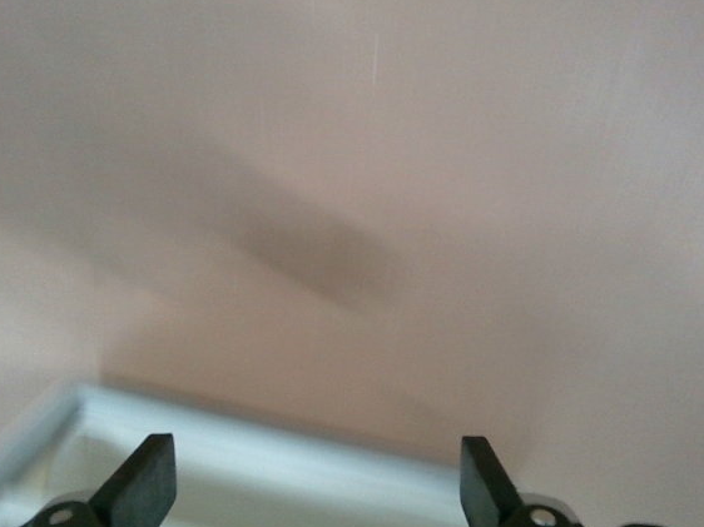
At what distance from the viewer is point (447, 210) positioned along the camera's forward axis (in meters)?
0.233

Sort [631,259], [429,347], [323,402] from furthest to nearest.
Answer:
[323,402] > [429,347] > [631,259]

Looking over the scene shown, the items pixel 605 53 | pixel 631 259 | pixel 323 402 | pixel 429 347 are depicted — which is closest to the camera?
pixel 605 53

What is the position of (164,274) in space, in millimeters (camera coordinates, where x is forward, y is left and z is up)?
(262, 102, -6)

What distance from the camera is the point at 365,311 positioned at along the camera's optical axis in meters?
0.258

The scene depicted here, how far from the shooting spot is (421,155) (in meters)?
0.225

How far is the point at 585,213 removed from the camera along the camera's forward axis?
227mm

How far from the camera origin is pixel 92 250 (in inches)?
10.31

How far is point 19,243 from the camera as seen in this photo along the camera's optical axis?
26.5 centimetres

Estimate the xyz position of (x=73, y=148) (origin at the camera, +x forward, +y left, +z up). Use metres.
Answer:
(0.242, 0.139, 0.057)

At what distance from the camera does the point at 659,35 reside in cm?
19.8

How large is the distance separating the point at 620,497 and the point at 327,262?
8.96 inches

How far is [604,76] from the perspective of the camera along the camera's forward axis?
20.5cm

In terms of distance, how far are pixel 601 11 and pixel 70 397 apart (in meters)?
0.345

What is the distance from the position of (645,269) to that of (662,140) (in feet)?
0.199

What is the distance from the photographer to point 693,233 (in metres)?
0.225

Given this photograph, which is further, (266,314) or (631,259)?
(266,314)

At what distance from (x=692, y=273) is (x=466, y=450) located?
16.7 centimetres

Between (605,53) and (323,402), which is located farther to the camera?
(323,402)

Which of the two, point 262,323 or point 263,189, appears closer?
point 263,189

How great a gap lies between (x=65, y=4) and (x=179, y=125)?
69 mm

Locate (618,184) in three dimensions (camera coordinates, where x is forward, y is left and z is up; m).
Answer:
(0.220, -0.120, 0.036)

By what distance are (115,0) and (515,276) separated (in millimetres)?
223
